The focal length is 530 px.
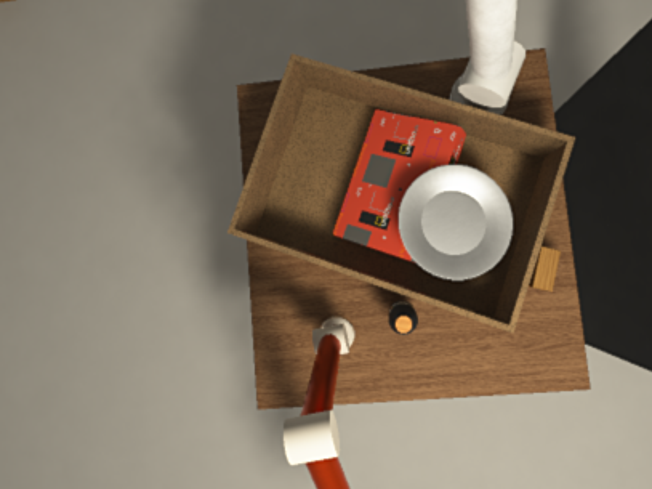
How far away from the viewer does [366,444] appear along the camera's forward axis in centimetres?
204.5

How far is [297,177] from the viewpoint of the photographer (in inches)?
49.44

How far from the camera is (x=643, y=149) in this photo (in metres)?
1.21

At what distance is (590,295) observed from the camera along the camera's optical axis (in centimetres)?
166.7

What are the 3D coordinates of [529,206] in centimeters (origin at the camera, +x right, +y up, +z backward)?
(45.8, 8.8, -117.7)

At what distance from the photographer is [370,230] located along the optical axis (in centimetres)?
114.9

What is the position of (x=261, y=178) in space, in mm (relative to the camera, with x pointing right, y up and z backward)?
(-140, 146, -1161)

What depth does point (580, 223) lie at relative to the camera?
1.68 meters

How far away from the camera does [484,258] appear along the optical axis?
1.07 m

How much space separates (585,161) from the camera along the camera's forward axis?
1.57 m

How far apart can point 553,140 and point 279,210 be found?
0.62 meters

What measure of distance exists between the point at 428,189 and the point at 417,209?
0.153 ft

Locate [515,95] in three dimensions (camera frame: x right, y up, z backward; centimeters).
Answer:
(43.9, 34.7, -119.9)

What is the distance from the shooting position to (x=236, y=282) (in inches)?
84.07
